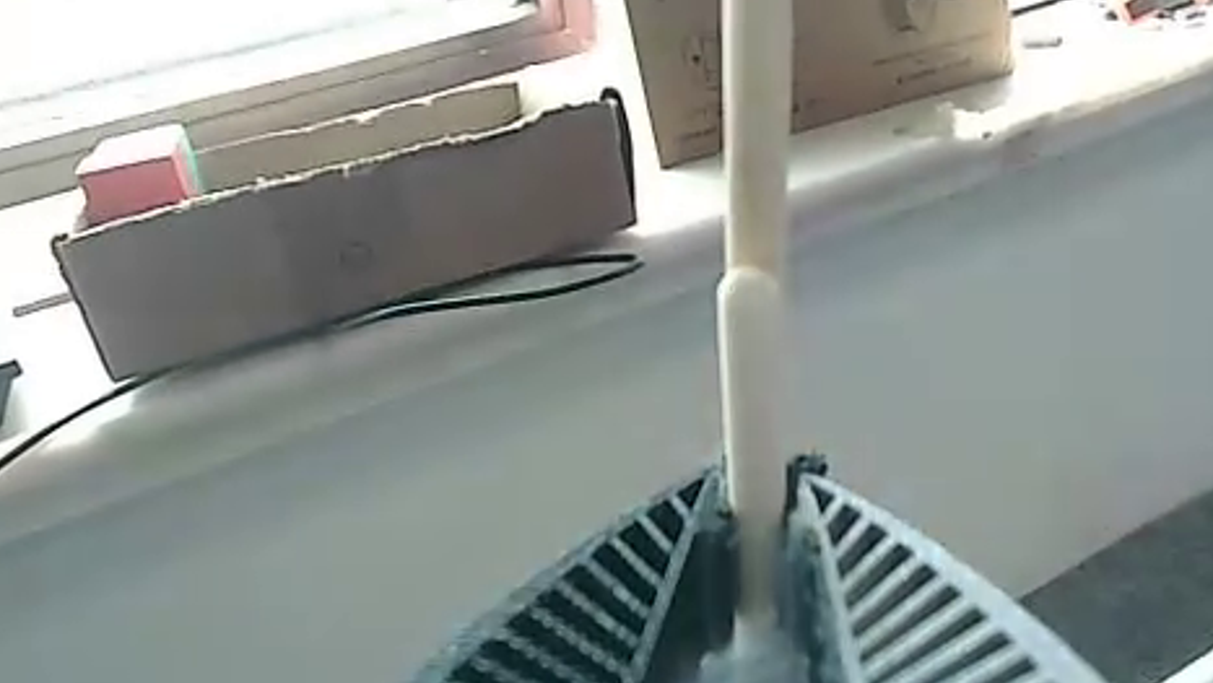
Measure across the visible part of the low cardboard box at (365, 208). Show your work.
True size ≈ 18.0 cm
Edge pixels: (73, 292), (627, 134)
Apparent size = √((627 - 73)² + (292 - 134)²) = 576 px
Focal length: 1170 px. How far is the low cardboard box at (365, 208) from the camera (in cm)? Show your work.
Depth = focal length × true size / apparent size = 1170 × 18.0 / 576 = 36.6 cm
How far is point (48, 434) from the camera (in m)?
0.365
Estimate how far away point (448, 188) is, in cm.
39.5
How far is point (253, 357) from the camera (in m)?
0.387
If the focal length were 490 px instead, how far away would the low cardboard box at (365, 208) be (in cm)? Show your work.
Depth = focal length × true size / apparent size = 490 × 18.0 / 576 = 15.3 cm
